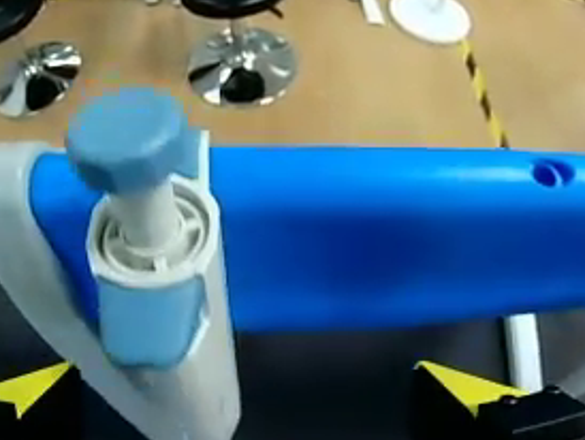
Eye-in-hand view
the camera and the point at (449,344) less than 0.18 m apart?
Nope.
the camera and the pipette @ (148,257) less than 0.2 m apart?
Yep.
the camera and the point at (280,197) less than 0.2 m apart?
Yep.
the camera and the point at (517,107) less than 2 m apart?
Yep.
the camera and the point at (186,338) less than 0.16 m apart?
Yep.
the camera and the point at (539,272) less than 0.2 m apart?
Yep.
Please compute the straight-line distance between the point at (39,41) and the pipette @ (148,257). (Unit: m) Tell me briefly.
About 1.918 m apart.
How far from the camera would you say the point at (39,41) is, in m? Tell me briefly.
1.541 m or so.
